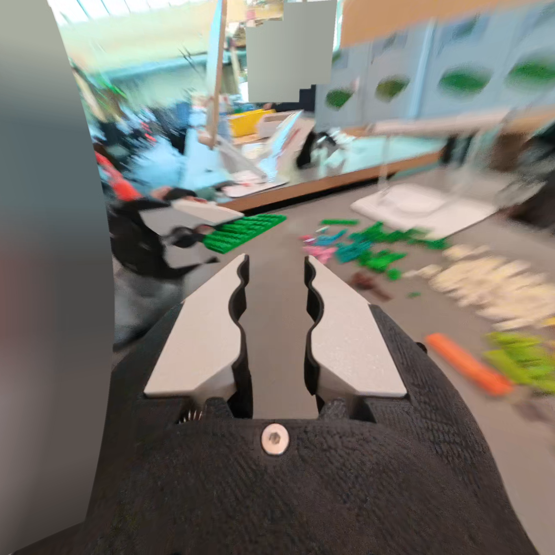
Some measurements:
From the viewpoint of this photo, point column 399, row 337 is 8 centimetres away.
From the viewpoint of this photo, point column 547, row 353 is 24 centimetres away.
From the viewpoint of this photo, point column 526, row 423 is 20 centimetres away.
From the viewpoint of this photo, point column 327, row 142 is 70 centimetres away.
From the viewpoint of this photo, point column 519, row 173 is 207 centimetres away.
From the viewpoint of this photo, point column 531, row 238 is 38 centimetres away.
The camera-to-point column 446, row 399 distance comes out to 6 centimetres.
